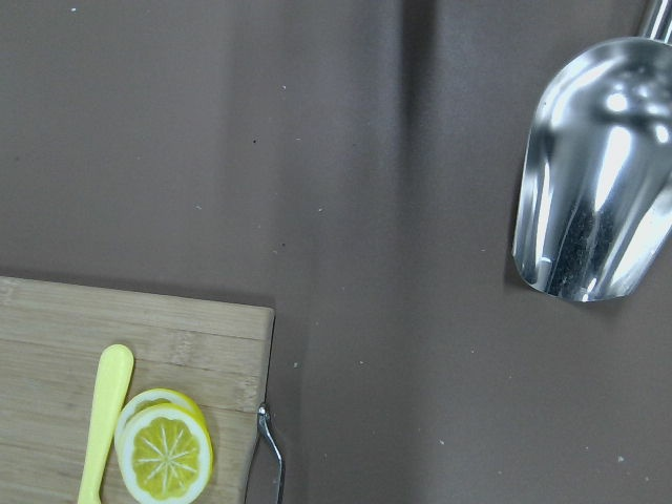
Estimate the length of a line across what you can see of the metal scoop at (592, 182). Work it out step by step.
Real span ≈ 14.4 cm
Edges: (592, 47), (592, 300)
Span in pixels = 300 - 47 = 253 px
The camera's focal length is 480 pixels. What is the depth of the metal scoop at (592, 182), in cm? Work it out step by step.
Depth = focal length × real span / span in pixels = 480 × 14.4 / 253 = 27.3 cm
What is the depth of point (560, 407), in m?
0.293
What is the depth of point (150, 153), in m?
0.345
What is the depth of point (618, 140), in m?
0.273
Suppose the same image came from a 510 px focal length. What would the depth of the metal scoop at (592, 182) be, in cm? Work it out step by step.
Depth = focal length × real span / span in pixels = 510 × 14.4 / 253 = 29.0 cm
